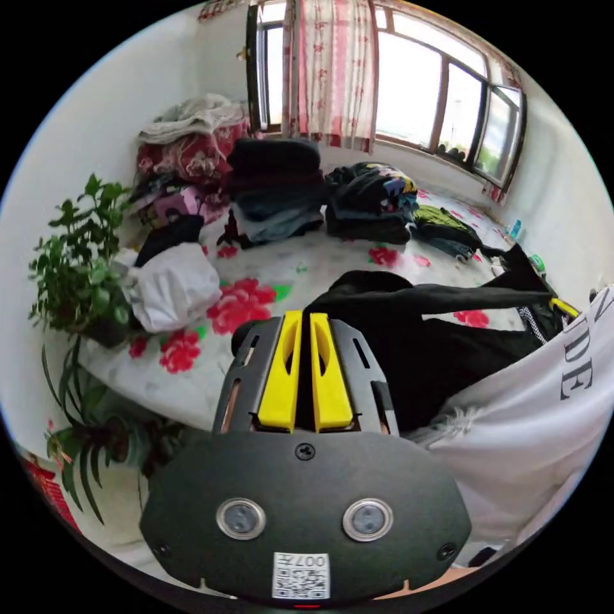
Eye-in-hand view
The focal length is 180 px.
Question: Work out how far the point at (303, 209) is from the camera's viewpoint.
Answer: roughly 62.6 cm

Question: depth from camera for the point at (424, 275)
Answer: roughly 59.8 cm

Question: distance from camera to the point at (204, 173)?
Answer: roughly 65.9 cm

